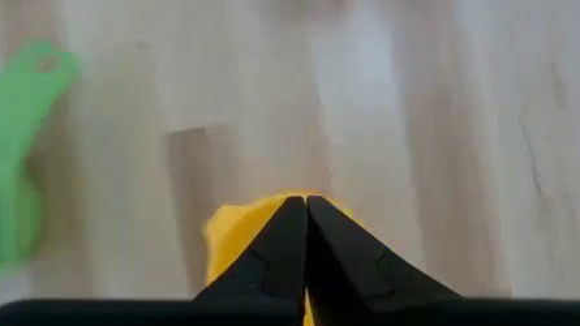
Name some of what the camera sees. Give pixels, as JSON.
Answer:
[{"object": "yellow cup", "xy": [239, 237]}]

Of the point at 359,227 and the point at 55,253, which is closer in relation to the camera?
the point at 359,227

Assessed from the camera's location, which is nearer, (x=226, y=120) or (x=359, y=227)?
(x=359, y=227)

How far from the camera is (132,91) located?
0.23 m

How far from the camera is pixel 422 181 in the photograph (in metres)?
0.23

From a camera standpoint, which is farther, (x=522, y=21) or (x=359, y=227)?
(x=522, y=21)

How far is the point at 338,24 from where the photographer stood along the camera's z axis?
23.0 centimetres

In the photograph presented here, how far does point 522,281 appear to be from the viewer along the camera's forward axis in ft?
0.77

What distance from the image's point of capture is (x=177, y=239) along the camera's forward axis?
9.06 inches

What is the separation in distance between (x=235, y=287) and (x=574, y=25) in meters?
0.25

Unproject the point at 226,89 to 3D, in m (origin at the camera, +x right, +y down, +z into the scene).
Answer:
(-0.035, -0.040, 0.229)

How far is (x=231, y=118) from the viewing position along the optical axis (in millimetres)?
230

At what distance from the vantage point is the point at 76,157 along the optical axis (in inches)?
8.98

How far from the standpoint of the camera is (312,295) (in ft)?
0.30

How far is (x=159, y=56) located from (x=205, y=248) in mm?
108

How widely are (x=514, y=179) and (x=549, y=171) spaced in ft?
0.06

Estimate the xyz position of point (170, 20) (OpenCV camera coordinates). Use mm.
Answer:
(-67, -79, 228)

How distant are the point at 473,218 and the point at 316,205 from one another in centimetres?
16.3
